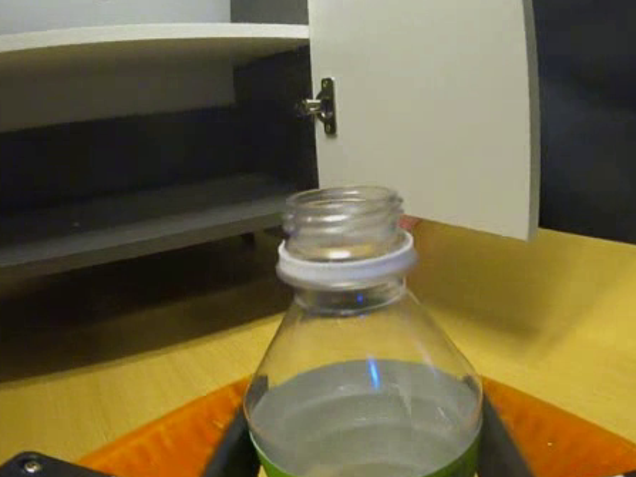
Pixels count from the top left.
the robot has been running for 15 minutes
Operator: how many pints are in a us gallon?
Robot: 8 pints
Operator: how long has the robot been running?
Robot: it's been running for 15 minutes.
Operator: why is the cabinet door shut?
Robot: it isn't, the door is open
Operator: Which sits closer to the camera, point 557,336 or point 495,264, in this frame?
Robot: point 557,336
Operator: Does the grey cabinet at 81,44 appear deeper in the image than the light wooden tabletop at 96,380? Answer yes or no.
Robot: No.
Operator: Tell me the distance from the viewpoint to point 480,194. (in cm) Just the number.
Robot: 30.4
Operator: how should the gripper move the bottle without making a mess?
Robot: keep it upright and don't squeeze hard
Operator: Which sits closer to the camera, point 195,373 or point 238,181, in this frame?
Robot: point 195,373
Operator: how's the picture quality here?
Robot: it's a bit soft and grainy, with the inside of the cabinet quite dark.
